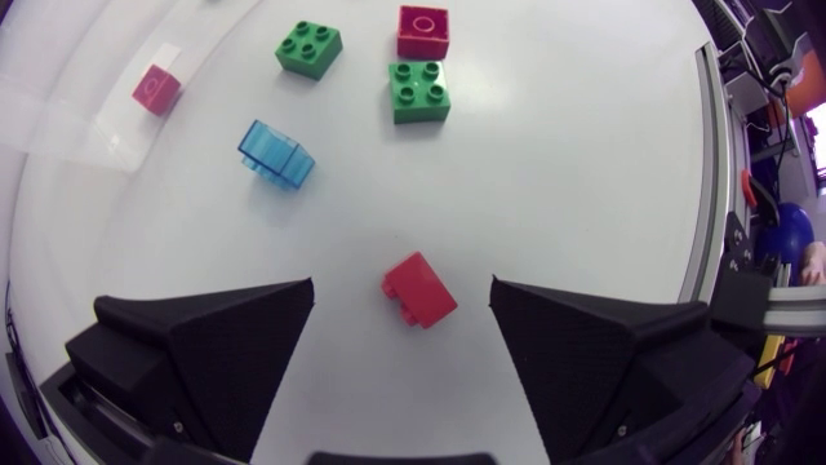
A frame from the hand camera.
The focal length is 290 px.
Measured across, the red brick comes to 0.9 inches.
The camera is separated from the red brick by 5.0 inches.
